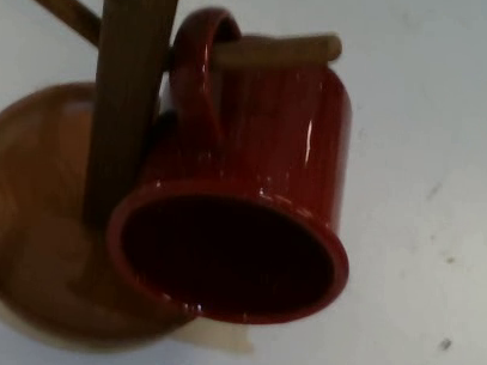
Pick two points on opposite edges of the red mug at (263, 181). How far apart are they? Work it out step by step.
Physical span: about 7.9 cm
Edges: (153, 142), (339, 209)
Span in pixels = sqrt((339 - 153)^2 + (209 - 142)^2) = 198 px
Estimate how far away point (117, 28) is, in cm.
25.3
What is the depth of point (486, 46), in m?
0.498
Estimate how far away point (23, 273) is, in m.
0.362
